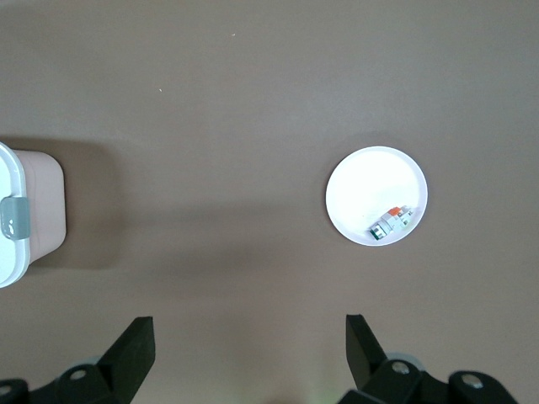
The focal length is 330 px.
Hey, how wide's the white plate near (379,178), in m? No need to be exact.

approx. 0.18 metres

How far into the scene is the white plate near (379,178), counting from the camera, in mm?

approx. 600 millimetres

